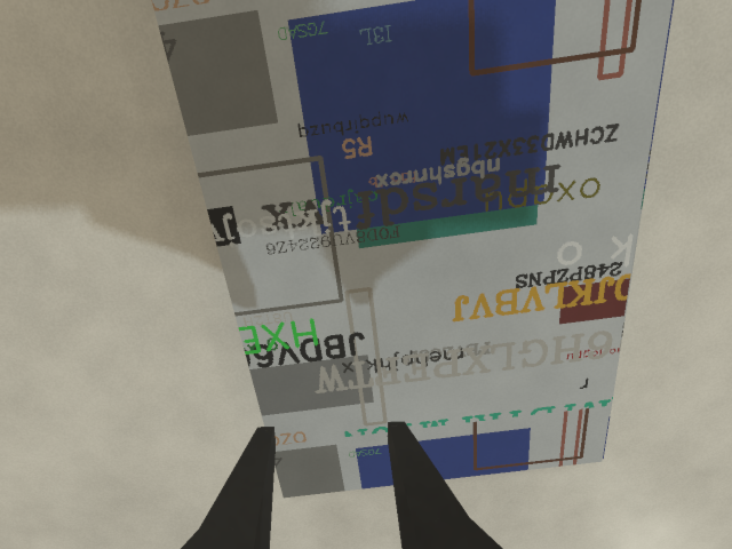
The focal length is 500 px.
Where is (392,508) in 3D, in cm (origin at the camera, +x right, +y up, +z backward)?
(1.0, -9.5, -20.5)

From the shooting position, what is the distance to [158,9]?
0.11m

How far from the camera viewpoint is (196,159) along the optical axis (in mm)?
125

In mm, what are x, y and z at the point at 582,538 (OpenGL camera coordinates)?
(92, -113, -222)

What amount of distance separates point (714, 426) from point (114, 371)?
21.9cm

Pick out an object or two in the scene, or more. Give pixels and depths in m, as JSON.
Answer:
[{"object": "book", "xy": [423, 217], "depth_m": 0.138}]

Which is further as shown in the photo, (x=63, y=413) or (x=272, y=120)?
(x=63, y=413)

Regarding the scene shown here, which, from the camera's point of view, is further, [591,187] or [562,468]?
[562,468]

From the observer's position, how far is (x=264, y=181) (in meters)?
0.13

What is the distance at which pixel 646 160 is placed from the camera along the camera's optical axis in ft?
0.45

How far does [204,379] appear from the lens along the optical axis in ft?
0.55

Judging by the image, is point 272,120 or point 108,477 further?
point 108,477

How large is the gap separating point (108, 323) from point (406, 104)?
11.4 cm

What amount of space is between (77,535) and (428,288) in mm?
180

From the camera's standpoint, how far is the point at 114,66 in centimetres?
12.2

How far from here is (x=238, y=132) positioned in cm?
12.3

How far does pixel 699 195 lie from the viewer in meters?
0.15

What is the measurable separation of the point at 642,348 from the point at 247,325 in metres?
0.13
